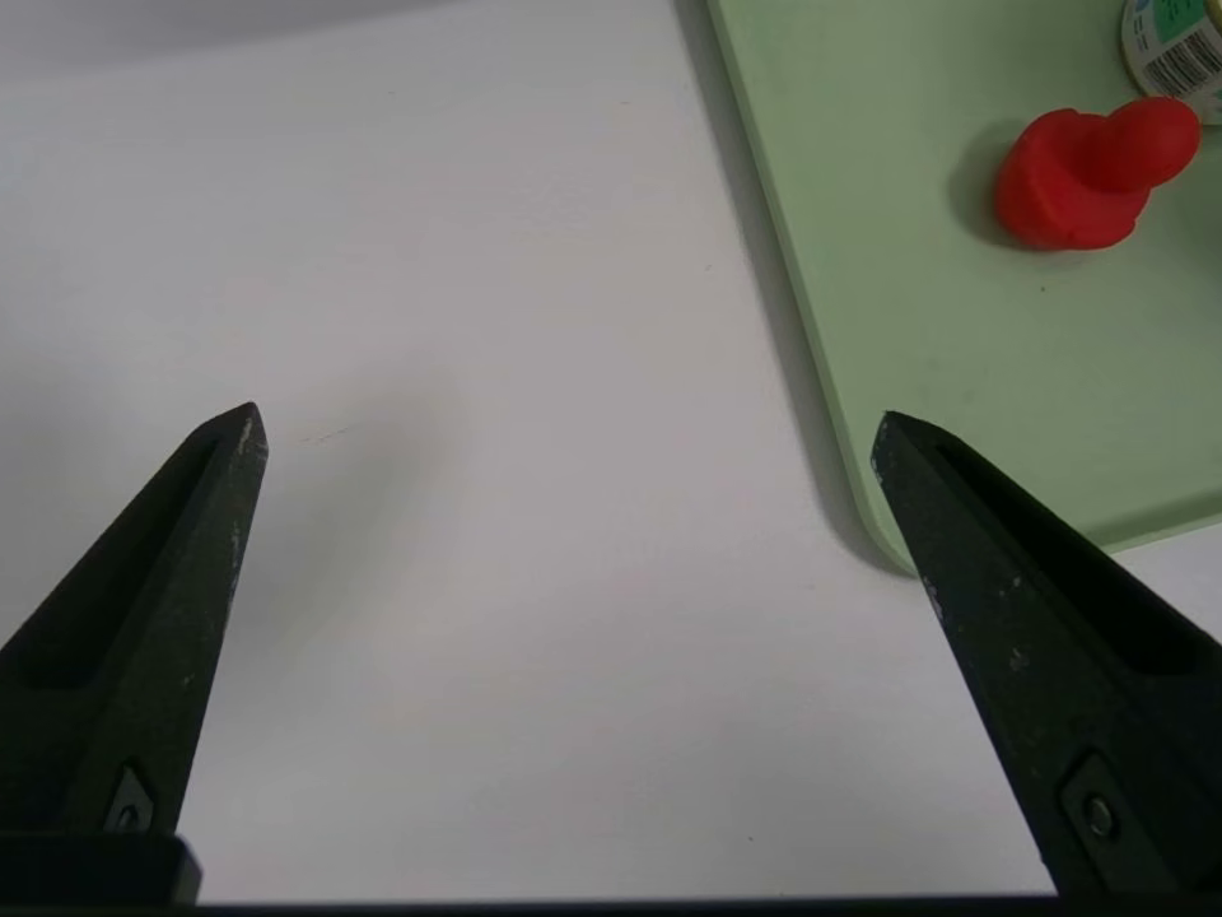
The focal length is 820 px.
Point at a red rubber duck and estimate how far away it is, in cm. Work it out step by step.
Position in the image: (1085, 167)
Opposite edges: (1090, 113), (1108, 246)
Size in pixels = √((1108 - 1090)² + (246 - 113)²) = 134 px
Real size ≈ 4.1 cm
Depth = focal length × real size / size in pixels = 820 × 4.1 / 134 = 25.1 cm
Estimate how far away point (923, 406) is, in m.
0.260
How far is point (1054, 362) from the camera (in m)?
0.265
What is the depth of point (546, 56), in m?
0.265
